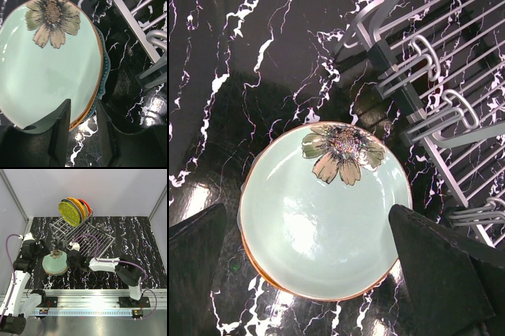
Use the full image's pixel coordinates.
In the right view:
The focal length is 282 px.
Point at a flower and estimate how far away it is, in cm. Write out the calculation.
Pixel: (342, 149)
Edges: (302, 150), (383, 158)
Apparent size = sqrt((383 - 302)^2 + (158 - 150)^2) = 81 px
True size: about 9.8 cm
Depth = focal length * true size / apparent size = 282 * 9.8 / 81 = 34.1 cm
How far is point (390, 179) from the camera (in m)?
0.341
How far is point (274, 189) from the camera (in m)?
0.318
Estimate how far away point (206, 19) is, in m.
0.340
